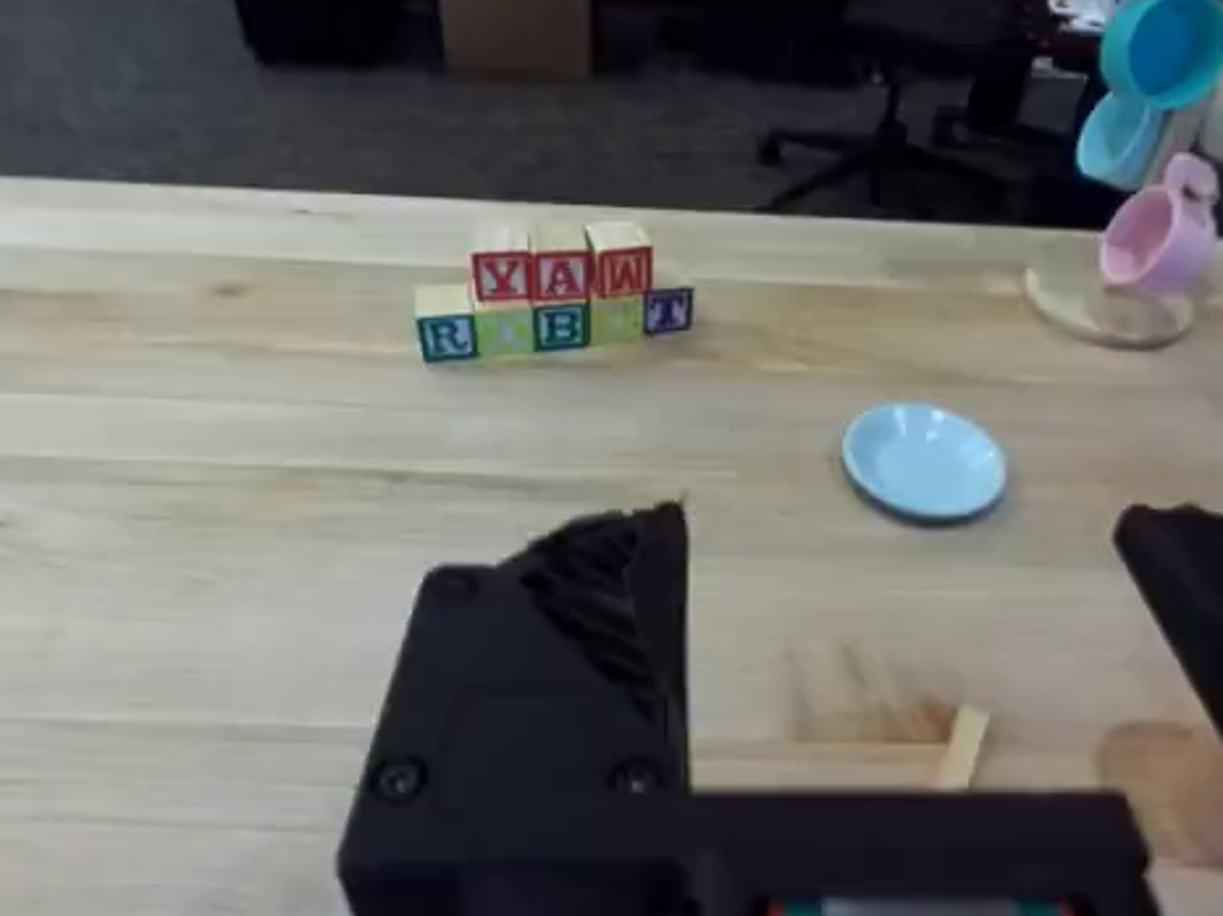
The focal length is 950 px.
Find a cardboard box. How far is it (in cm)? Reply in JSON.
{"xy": [513, 14], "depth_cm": 294.7}
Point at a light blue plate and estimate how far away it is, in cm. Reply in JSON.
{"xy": [919, 458], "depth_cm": 47.8}
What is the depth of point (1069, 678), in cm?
39.0
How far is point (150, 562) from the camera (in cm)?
40.4
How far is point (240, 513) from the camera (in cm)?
42.9
